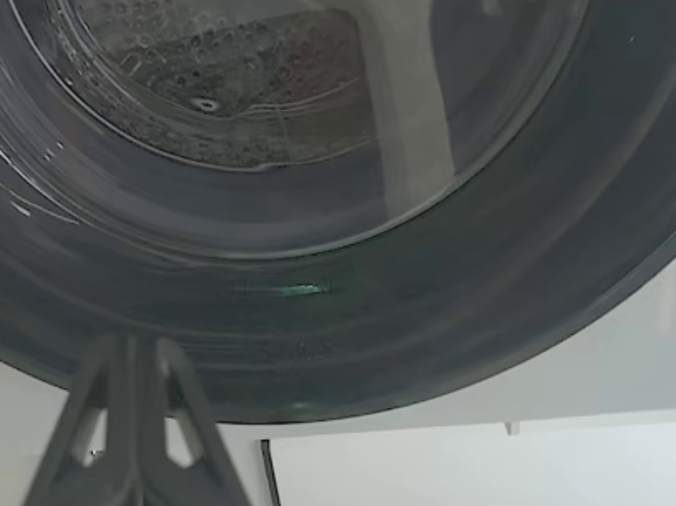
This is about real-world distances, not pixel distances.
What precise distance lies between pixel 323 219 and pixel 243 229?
0.04 m

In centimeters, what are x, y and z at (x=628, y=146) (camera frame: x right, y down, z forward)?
(11.4, -4.2, 36.7)

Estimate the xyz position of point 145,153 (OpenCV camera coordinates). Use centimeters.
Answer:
(-9.9, -5.2, 42.4)

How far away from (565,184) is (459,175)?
1.89 inches

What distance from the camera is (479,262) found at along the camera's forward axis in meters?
0.38

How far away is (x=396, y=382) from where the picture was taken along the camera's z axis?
388 mm

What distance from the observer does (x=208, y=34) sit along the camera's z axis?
40.5 centimetres

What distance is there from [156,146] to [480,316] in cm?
18.0

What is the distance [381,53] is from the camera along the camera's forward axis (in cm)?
40.2

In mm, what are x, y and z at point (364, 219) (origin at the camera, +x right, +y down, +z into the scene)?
(12, -15, 411)

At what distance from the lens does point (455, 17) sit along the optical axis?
0.39 metres

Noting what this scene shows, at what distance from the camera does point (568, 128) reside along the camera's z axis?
37.3cm

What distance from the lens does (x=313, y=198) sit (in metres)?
0.42

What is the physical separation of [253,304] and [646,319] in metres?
0.20

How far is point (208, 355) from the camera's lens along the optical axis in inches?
15.21

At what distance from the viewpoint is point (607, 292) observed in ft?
1.24
